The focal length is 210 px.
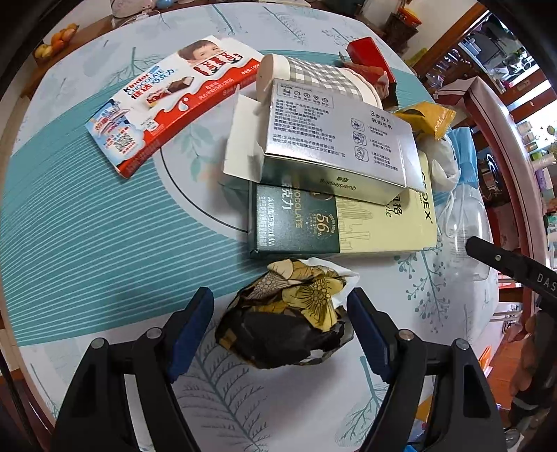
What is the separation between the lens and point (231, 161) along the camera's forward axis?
0.101 m

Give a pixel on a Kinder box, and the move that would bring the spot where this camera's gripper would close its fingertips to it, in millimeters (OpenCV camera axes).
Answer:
(167, 101), offset (-85, -139, -5)

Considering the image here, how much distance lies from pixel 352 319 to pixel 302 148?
89 mm

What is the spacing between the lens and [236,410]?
11.3cm

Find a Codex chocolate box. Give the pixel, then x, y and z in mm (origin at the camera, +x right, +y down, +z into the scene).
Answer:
[345,223], at (38, -7, 118)

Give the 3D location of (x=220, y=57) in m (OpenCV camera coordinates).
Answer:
(-0.053, -0.165, 0.143)

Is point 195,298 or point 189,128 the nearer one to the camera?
point 195,298

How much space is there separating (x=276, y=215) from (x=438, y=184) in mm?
157

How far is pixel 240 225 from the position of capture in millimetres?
136

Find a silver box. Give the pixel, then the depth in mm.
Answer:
(334, 139), 100 mm

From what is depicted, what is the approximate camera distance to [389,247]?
124mm

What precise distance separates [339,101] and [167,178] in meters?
0.123

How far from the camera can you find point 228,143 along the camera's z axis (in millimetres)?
101

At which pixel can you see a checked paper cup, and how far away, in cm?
(313,77), 11.4 cm

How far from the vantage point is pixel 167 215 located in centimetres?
12.6

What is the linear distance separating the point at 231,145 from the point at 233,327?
8.9 cm

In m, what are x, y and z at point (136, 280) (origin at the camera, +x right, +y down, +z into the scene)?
(-0.091, 0.029, 0.115)

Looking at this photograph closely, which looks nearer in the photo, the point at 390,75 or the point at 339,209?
the point at 339,209

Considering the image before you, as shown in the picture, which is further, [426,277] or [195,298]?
[426,277]

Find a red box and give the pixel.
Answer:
[369, 52]

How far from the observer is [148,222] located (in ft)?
0.402

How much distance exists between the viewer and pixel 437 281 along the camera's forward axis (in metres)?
0.168
